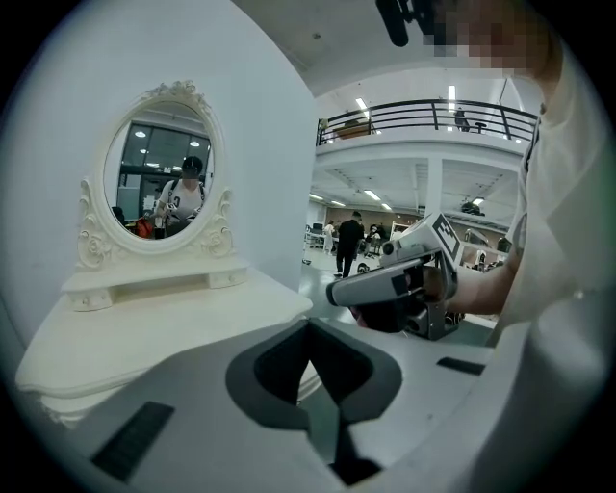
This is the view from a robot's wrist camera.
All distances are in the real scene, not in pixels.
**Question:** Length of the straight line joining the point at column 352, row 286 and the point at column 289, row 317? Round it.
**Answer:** roughly 40 centimetres

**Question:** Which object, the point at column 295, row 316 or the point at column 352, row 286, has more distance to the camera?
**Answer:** the point at column 295, row 316

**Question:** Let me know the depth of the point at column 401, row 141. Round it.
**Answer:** roughly 172 centimetres

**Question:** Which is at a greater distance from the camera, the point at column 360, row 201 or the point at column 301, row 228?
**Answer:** the point at column 360, row 201

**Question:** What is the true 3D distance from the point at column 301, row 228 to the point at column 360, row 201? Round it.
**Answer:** roughly 370 centimetres

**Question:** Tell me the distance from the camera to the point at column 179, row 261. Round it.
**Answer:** roughly 49 centimetres

